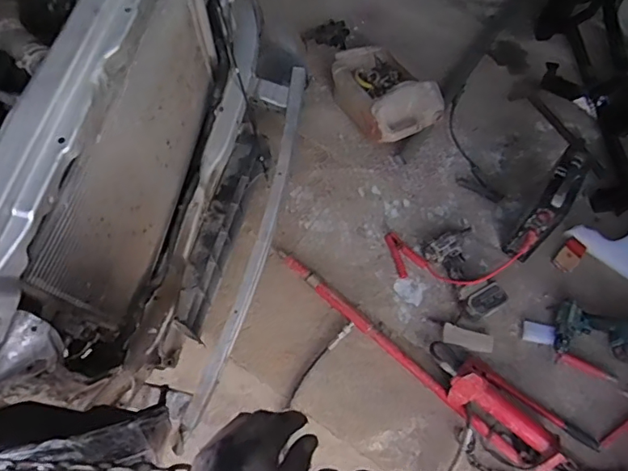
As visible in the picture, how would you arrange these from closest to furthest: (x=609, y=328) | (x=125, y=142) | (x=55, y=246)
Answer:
(x=55, y=246) < (x=125, y=142) < (x=609, y=328)

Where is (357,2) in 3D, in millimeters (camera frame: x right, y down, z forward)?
(168, -899, 2003)

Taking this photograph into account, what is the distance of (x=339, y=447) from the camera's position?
4.286 feet

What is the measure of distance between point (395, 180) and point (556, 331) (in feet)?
2.059

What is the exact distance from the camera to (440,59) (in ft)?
6.063

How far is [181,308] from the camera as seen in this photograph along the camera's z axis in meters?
1.074

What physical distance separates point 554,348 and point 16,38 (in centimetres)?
137.3

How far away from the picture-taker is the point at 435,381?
53.42 inches

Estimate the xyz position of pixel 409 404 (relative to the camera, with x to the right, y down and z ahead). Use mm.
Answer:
(248, 439, 1352)

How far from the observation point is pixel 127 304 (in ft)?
3.161

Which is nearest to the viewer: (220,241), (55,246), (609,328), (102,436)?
(102,436)

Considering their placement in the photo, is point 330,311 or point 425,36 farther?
point 425,36

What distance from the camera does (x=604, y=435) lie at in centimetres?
130.8

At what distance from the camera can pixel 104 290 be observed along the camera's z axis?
87.0 cm

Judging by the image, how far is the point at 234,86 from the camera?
113.3cm

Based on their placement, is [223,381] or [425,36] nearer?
[223,381]

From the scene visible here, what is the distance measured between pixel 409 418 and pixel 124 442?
0.897m

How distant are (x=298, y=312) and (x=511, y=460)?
0.651m

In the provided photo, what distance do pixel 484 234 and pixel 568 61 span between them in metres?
0.774

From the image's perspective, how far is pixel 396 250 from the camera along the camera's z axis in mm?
1506

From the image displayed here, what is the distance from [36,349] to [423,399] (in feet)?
3.217

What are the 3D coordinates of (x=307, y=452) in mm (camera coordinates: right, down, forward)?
(-6, 215, 515)

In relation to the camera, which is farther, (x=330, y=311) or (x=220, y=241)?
(x=330, y=311)
